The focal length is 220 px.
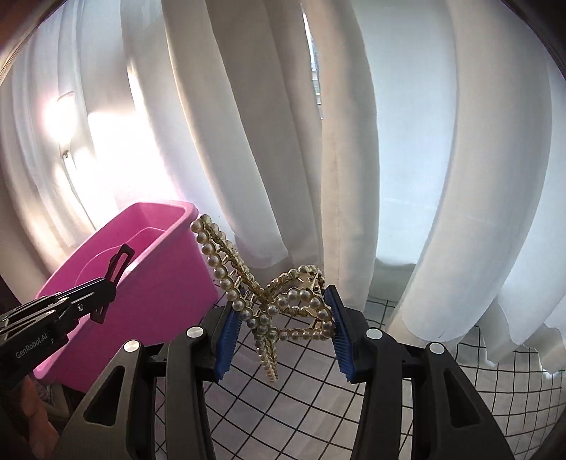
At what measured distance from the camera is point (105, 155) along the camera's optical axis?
0.34 metres

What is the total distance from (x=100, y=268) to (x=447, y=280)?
1.871ft

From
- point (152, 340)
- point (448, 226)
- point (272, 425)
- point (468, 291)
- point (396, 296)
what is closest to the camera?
point (448, 226)

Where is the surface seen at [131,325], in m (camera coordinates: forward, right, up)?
(0.224, -0.203, -0.112)

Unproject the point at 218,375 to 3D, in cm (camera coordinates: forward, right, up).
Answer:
(6.5, -2.4, -4.8)

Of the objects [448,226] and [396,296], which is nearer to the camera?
[448,226]

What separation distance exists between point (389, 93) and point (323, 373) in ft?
1.16

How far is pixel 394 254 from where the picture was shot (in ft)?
0.96

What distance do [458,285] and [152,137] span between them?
44.5 centimetres

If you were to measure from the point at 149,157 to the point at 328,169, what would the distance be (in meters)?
0.42

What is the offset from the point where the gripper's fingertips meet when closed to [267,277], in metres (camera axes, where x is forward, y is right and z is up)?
(0.264, -0.031, -0.030)

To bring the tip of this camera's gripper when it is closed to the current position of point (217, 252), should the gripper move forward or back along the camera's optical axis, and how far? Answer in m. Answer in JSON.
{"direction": "back", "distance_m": 0.028}

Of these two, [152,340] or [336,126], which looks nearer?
[336,126]

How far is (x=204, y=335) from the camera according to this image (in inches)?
2.97

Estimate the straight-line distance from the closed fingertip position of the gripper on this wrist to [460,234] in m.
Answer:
0.15

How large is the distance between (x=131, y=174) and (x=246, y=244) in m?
0.34

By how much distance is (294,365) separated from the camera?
0.28 metres

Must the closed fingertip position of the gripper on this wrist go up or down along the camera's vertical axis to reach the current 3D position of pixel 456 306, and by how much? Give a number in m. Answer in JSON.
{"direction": "down", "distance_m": 0.039}

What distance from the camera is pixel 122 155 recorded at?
1.196ft

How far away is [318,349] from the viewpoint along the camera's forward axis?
298mm

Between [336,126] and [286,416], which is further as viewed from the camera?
[286,416]

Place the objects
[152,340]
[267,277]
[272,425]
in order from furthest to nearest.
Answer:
[267,277] → [152,340] → [272,425]

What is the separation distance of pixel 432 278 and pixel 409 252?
107 millimetres

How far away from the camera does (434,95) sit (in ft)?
0.45

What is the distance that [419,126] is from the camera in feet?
0.55

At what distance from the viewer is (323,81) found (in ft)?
0.52

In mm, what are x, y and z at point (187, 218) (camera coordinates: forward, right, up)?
(280, -133, 31)
